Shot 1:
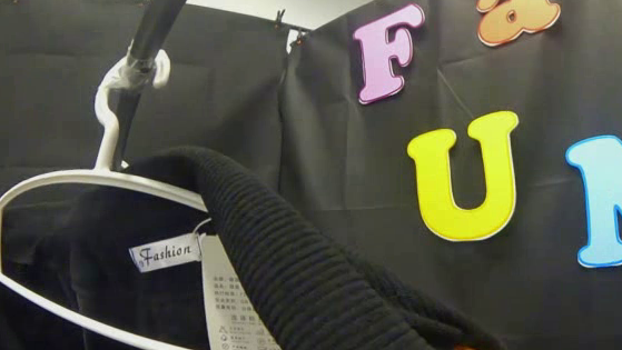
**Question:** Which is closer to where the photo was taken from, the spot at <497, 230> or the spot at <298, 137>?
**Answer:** The spot at <497, 230>

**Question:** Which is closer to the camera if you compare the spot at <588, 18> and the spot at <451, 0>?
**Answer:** The spot at <588, 18>

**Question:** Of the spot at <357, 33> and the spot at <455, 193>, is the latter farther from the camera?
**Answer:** No

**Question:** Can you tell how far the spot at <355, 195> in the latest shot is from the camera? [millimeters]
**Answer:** 1019 millimeters

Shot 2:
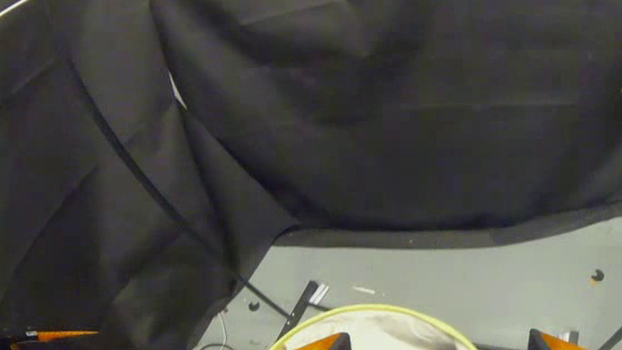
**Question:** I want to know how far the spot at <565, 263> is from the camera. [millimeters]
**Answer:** 846 millimeters

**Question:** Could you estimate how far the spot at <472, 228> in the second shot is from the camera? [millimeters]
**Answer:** 1137 millimeters

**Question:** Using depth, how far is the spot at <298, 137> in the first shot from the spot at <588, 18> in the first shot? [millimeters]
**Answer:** 909 millimeters

